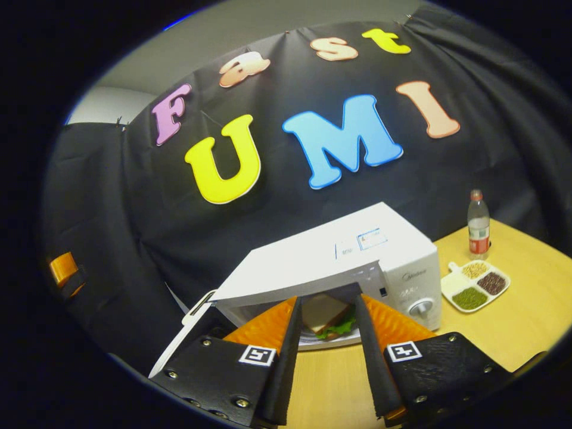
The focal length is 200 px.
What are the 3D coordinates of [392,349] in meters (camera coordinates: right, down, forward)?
(0.044, 0.072, 0.056)

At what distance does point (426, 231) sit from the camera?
0.55 metres

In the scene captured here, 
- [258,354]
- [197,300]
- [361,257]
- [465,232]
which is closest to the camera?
[258,354]

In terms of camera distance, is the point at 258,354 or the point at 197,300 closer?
the point at 258,354

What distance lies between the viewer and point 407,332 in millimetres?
71

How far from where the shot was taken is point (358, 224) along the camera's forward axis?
41.7 cm

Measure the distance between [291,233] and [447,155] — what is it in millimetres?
665

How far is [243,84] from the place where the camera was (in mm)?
562

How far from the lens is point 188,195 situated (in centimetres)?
67.6

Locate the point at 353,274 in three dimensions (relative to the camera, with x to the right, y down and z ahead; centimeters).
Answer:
(9.5, 10.1, 25.3)

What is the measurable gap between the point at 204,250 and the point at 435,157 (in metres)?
0.96

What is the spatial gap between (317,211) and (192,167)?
504 mm

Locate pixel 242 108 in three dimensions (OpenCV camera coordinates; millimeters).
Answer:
(-181, -430, 584)

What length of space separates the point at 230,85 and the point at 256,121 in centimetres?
25.0

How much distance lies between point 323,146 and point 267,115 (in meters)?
0.24

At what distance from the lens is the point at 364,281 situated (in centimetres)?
25.3

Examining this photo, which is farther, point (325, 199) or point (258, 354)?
point (325, 199)

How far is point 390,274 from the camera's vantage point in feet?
0.69

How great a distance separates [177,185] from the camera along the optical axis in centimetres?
67.8

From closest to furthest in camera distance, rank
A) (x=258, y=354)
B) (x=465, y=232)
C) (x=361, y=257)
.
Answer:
(x=258, y=354)
(x=361, y=257)
(x=465, y=232)

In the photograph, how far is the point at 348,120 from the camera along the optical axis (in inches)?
21.42

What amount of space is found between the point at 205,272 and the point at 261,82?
881 millimetres
